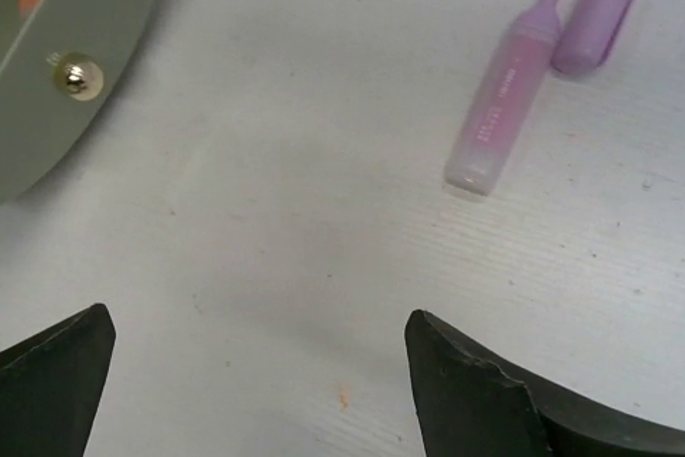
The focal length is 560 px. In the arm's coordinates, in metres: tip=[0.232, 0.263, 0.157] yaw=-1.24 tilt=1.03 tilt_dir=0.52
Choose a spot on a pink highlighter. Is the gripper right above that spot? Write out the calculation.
Pink highlighter: pixel (512, 82)
Where the gripper would land: (353, 326)
Offset right in the image ≈ 0.079 m
Offset up in the image ≈ 0.115 m
Image right, in the arm's axes = (cos(yaw), sin(yaw)) = (cos(-1.24), sin(-1.24)) = (0.325, -0.946)
Image up, in the arm's axes = (-sin(yaw), cos(yaw)) = (0.946, 0.325)
Move = offset right × image right + offset up × image up = 0.079 × (0.325, -0.946) + 0.115 × (0.946, 0.325) = (0.134, -0.037) m
Target = tip + move = (0.232, 0.263) + (0.134, -0.037) = (0.366, 0.226) m
Distance to move = √(0.134² + (-0.037)²) = 0.139 m
Lined up (within 0.02 m)? 0.139 ≥ 0.02, so no
